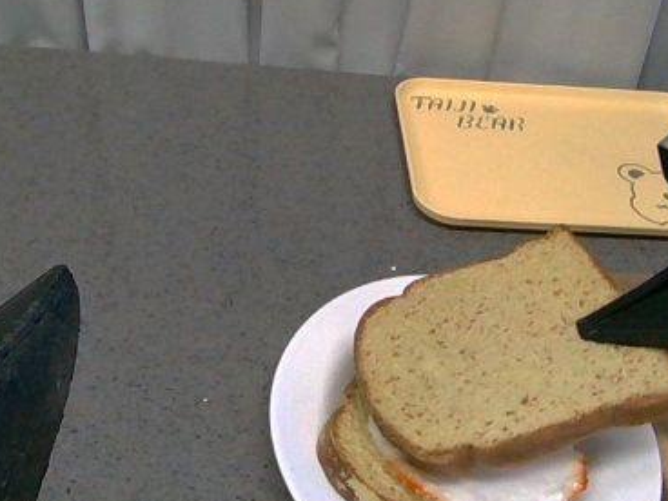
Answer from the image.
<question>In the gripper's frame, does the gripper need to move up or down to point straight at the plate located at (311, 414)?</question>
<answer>Down</answer>
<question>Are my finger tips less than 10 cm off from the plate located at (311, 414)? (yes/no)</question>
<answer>No</answer>
